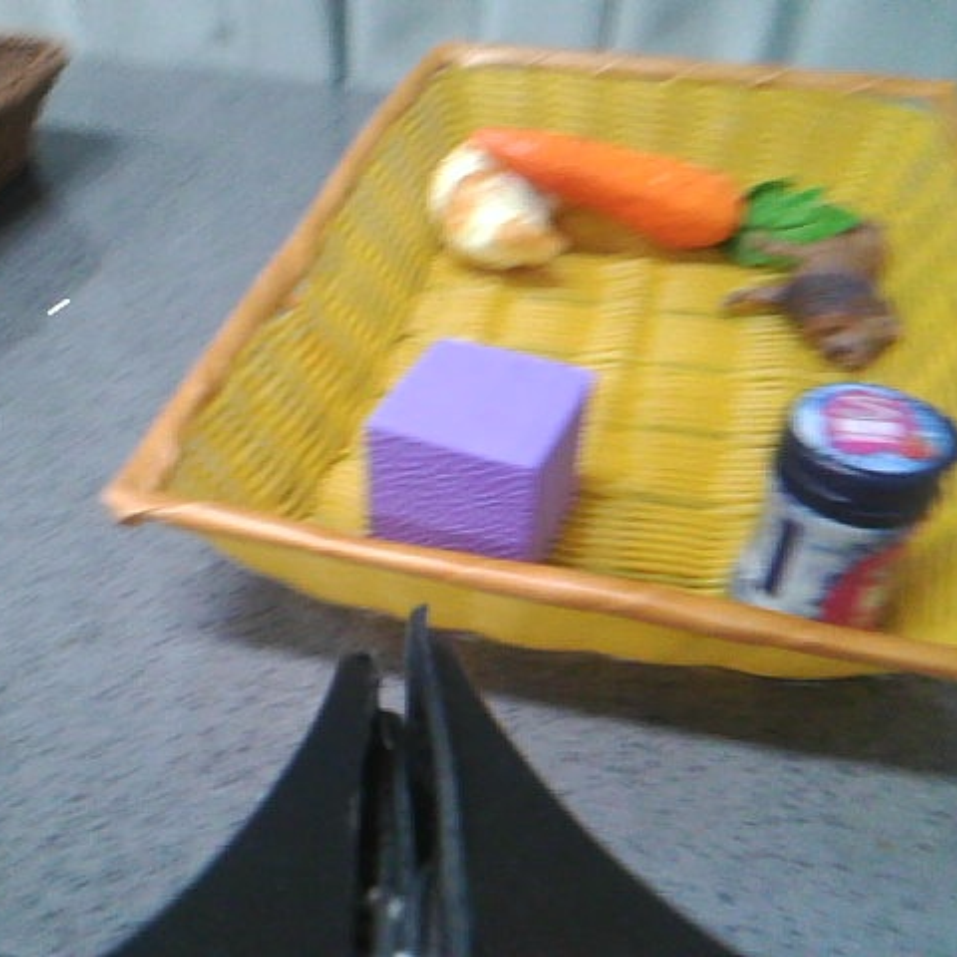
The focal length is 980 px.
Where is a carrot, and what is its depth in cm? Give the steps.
Position in the image: (664, 198)
Endpoints: (473, 139), (737, 224)
Span in the image = √((737 - 473)² + (224 - 139)²) = 277 px
Real span ≈ 13.8 cm
Distance from the camera = focal length · real span / span in the image = 980 · 13.8 / 277 = 48.8 cm
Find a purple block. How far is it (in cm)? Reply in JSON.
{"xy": [475, 437], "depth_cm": 31.2}
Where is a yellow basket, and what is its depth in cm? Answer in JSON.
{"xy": [250, 459], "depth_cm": 35.6}
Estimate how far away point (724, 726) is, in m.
0.31
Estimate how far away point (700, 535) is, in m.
0.37
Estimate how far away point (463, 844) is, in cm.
7.4
